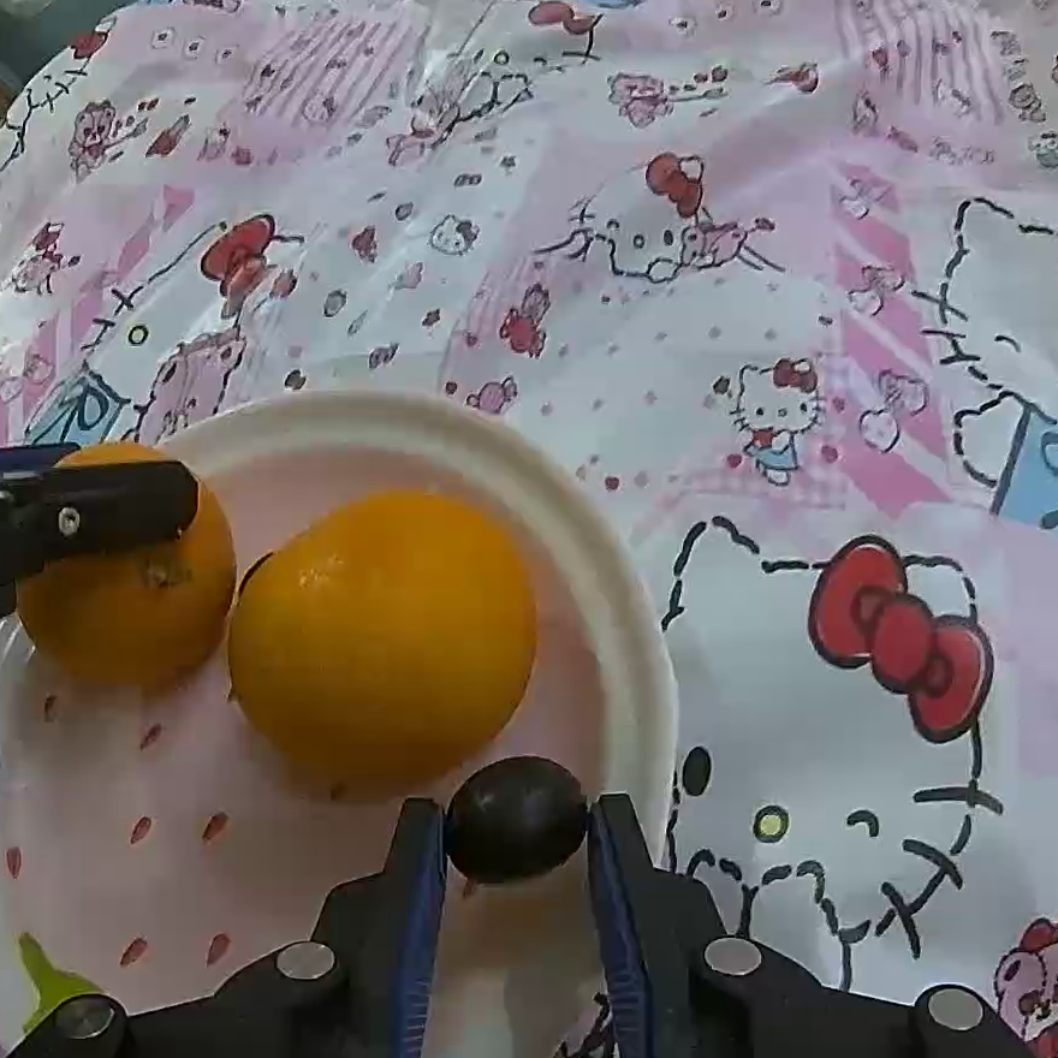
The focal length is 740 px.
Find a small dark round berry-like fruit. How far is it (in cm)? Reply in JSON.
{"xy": [517, 821], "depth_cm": 11.1}
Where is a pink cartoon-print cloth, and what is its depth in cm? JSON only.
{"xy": [1023, 374], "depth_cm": 15.8}
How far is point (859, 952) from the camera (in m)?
0.12
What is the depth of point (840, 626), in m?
0.14
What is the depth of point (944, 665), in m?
0.13
